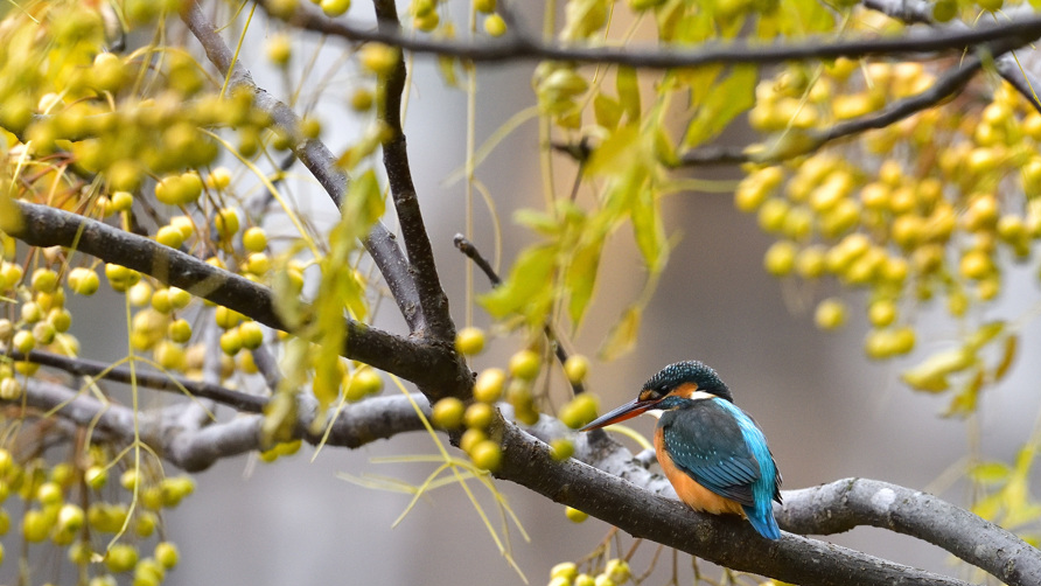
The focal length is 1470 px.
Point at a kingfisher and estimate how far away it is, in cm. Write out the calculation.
Location: (707, 444)
Endpoints: (648, 379), (780, 537)
Apparent size = sqrt((780 - 648)^2 + (537 - 379)^2) = 206 px
Real size ≈ 10.1 cm
Depth = focal length * real size / apparent size = 1470 * 10.1 / 206 = 72.1 cm
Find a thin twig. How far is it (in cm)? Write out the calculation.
Location: (148, 379)
Endpoints: (16, 357), (263, 403)
Apparent size = sqrt((263 - 16)^2 + (403 - 357)^2) = 251 px
Real size ≈ 12.2 cm
Depth = focal length * real size / apparent size = 1470 * 12.2 / 251 = 71.5 cm
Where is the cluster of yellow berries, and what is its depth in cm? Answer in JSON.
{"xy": [943, 193], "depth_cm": 87.9}
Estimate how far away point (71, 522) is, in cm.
72.3
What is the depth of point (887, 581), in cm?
58.1
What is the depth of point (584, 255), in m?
0.421
